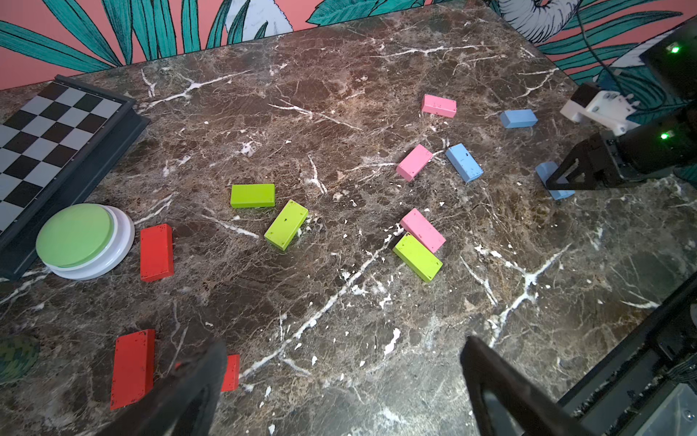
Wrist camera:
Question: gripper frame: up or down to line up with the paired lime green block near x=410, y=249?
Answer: down

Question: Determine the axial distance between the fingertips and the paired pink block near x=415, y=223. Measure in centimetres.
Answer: 23.8 cm

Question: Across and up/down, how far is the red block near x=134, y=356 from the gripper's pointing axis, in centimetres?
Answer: 21.3 cm to the left and 14.9 cm down

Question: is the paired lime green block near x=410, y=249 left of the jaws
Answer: no

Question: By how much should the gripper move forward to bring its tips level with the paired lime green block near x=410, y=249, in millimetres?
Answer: 208 mm

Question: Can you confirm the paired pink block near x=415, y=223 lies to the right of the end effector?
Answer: yes

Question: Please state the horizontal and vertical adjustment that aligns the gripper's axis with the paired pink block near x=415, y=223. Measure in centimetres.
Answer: 10.3 cm to the right and 8.1 cm down

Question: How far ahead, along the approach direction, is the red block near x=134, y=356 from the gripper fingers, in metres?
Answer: 0.097 m

